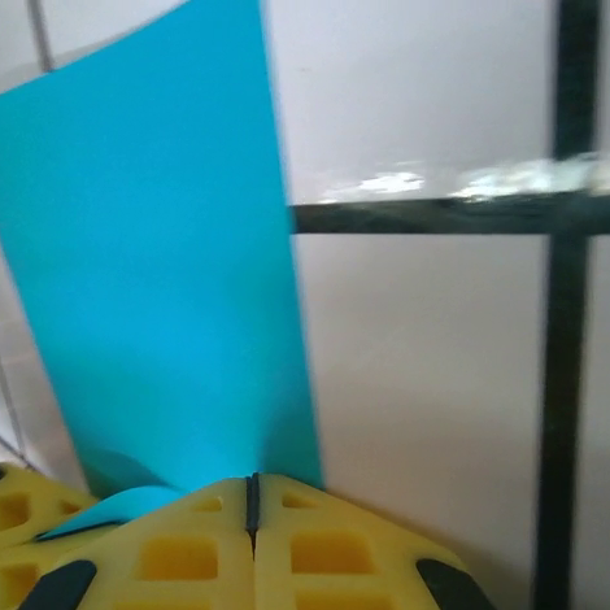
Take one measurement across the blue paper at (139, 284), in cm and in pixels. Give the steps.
Physical span ≈ 9.5 cm
Edge pixels: (105, 48), (169, 486)
Span in pixels = √((169 - 105)² + (486 - 48)²) = 443 px
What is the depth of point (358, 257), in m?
0.067
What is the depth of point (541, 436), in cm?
5.6
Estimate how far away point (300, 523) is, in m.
0.072
